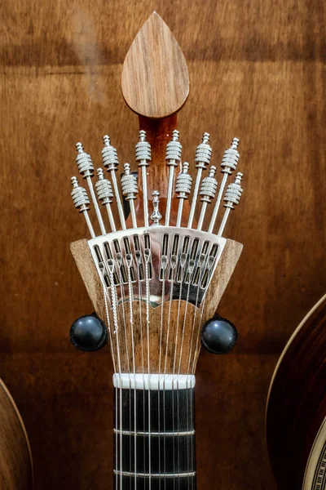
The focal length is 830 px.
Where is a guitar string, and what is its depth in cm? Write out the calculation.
Pixel: (134, 365)
Edge pixels: (130, 254), (135, 489)
Apparent size = sqrt((135 - 130)^2 + (489 - 254)^2) = 235 px
Real size ≈ 13.9 cm
Distance = focal length * real size / apparent size = 830 * 13.9 / 235 = 49.1 cm
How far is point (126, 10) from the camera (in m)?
0.632
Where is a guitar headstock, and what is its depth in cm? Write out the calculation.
Pixel: (161, 233)
Edge pixels: (154, 372), (156, 15)
Apparent size = sqrt((156 - 154)^2 + (372 - 15)^2) = 357 px
Real size ≈ 21.3 cm
Distance = focal length * real size / apparent size = 830 * 21.3 / 357 = 49.5 cm
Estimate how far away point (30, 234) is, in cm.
63.6
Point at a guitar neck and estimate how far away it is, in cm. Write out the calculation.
Pixel: (154, 432)
Edge pixels: (153, 375), (156, 489)
Apparent size = sqrt((156 - 153)^2 + (489 - 375)^2) = 114 px
Real size ≈ 6.7 cm
Distance = focal length * real size / apparent size = 830 * 6.7 / 114 = 48.8 cm
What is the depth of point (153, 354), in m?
0.493
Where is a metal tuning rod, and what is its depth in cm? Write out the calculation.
Pixel: (226, 171)
Edge pixels: (209, 232), (236, 138)
Apparent size = sqrt((236 - 209)^2 + (232 - 138)^2) = 98 px
Real size ≈ 5.8 cm
Distance = focal length * real size / apparent size = 830 * 5.8 / 98 = 49.1 cm
